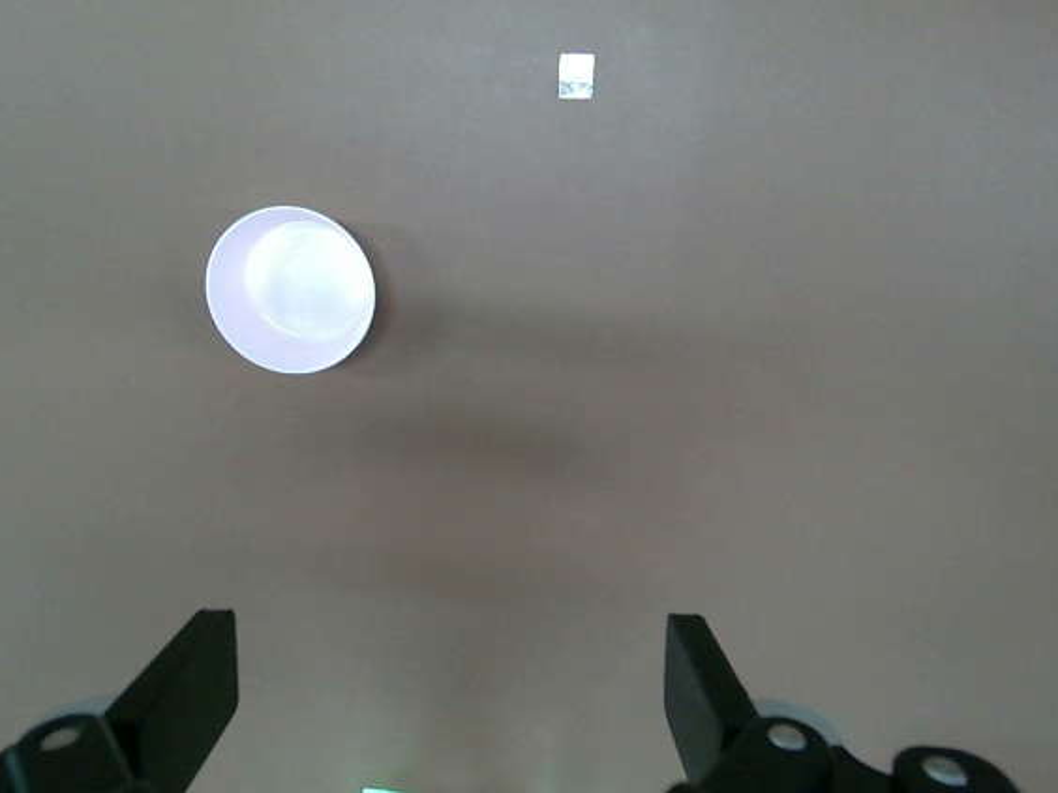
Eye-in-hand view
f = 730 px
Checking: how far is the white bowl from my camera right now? 55.7 centimeters
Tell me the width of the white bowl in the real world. 12.2 centimeters
